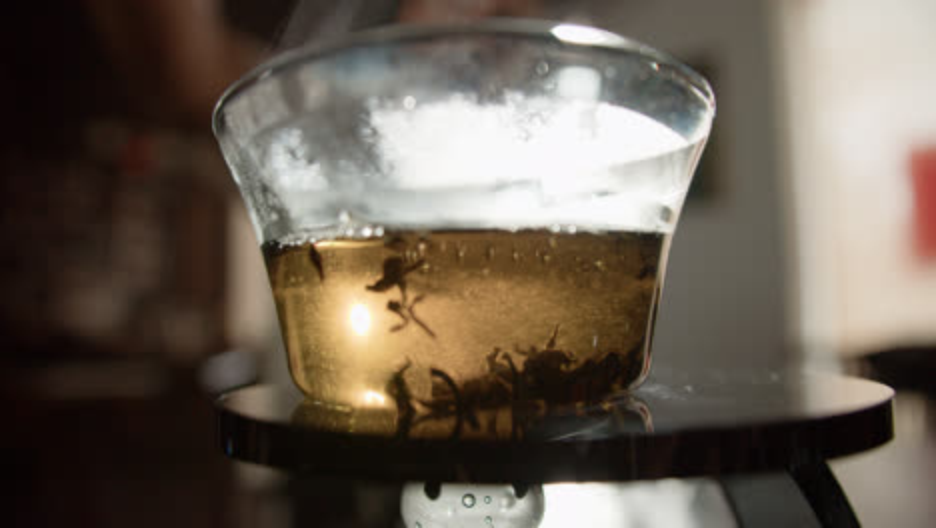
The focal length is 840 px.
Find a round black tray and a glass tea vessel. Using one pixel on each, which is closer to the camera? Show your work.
Round black tray: at (595, 439), depth ≈ 14.2 cm
Glass tea vessel: at (467, 217), depth ≈ 18.9 cm
Compare the depths: 14.2 < 18.9
Closer: round black tray
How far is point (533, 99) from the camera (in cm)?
17.9
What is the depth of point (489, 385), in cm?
16.6
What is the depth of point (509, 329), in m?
0.167
